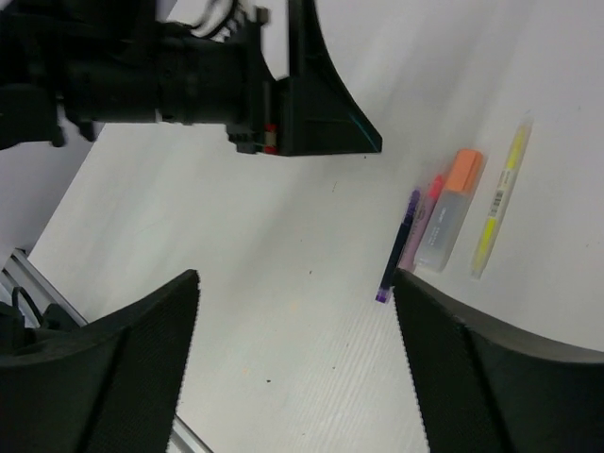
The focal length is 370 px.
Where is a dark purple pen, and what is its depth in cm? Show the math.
Location: (382, 294)
Opposite edges: (380, 301), (418, 188)
Size in pixels = sqrt((418 - 380)^2 + (301 - 188)^2) = 119 px
Actual size ≈ 11.5 cm
Distance = focal length * actual size / size in pixels = 370 * 11.5 / 119 = 35.8 cm
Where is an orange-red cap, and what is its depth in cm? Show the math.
Location: (468, 160)
Opposite edges: (452, 167), (476, 175)
Size in pixels = sqrt((476 - 452)^2 + (175 - 167)^2) = 25 px
Actual size ≈ 2.2 cm
Distance = focal length * actual size / size in pixels = 370 * 2.2 / 25 = 32.6 cm
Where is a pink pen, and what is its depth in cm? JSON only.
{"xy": [413, 241], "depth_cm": 33.9}
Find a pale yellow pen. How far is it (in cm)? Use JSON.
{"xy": [519, 145], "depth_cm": 32.5}
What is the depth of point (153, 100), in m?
0.23
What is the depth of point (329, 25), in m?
0.49
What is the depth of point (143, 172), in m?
0.58
